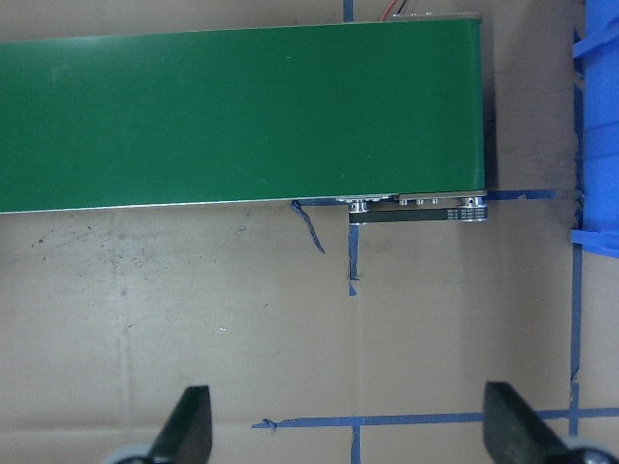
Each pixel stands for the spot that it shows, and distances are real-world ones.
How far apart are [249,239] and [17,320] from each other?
262 millimetres

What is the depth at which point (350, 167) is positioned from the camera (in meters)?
0.398

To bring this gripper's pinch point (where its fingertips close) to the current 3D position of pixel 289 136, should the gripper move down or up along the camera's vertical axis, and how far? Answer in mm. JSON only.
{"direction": "up", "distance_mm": 142}

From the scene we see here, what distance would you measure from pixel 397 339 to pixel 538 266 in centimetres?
16.7

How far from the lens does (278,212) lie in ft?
1.542

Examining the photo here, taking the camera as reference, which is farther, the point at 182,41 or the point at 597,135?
the point at 597,135

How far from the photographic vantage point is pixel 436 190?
39.8cm

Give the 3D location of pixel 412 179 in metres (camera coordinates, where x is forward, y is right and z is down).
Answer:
(0.398, 0.089, -0.047)

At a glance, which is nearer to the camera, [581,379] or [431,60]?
[431,60]

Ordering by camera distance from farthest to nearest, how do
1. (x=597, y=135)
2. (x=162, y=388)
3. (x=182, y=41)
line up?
1. (x=162, y=388)
2. (x=597, y=135)
3. (x=182, y=41)

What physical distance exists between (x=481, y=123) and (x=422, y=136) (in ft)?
0.177

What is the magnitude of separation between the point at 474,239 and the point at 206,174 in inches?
11.05

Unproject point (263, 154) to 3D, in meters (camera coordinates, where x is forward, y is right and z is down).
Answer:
(0.398, -0.042, -0.069)

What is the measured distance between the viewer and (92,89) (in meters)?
0.393

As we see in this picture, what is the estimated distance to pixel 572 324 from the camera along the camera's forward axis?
48.0 centimetres

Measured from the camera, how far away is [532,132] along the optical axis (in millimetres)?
466

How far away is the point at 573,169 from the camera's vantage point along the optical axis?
468 millimetres

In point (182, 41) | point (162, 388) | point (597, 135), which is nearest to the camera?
point (182, 41)

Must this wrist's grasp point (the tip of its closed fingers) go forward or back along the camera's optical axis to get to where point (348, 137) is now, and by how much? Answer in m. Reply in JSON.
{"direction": "forward", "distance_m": 0.237}

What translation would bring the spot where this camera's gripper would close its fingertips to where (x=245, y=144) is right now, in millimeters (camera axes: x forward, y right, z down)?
(237, -70, -135)

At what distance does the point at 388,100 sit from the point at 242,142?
0.134 m

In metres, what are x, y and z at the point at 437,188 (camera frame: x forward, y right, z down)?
(0.398, 0.111, -0.038)

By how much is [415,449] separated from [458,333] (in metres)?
0.136

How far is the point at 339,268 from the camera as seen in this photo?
47.5 cm

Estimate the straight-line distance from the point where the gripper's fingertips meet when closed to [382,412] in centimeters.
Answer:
35.9

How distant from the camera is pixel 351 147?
398 mm

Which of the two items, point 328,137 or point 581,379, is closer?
point 328,137
